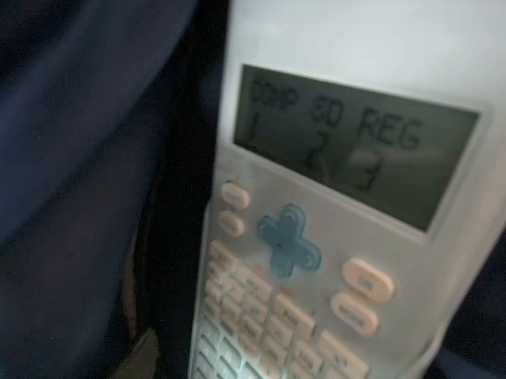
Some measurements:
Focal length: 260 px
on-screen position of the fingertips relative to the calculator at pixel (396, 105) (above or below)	Below.
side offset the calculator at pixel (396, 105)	30 millimeters to the right.
